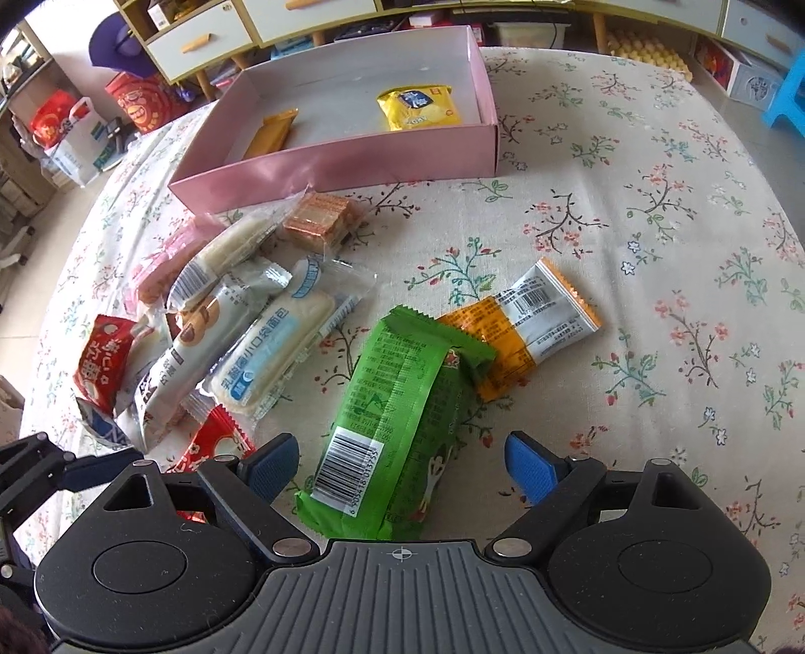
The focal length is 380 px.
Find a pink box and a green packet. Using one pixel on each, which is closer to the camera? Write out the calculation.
Pink box: pixel (351, 166), depth ≈ 23.3 cm
Green packet: pixel (397, 408), depth ≈ 14.5 cm
Comparison: 14.5 < 23.3
Closer to the camera: green packet
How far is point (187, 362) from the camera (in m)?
0.19
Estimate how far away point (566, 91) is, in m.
0.26
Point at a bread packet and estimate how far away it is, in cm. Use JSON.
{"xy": [271, 347], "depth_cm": 19.3}
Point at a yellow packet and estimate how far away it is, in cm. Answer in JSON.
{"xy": [417, 108], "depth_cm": 24.3}
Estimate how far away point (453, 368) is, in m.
0.15
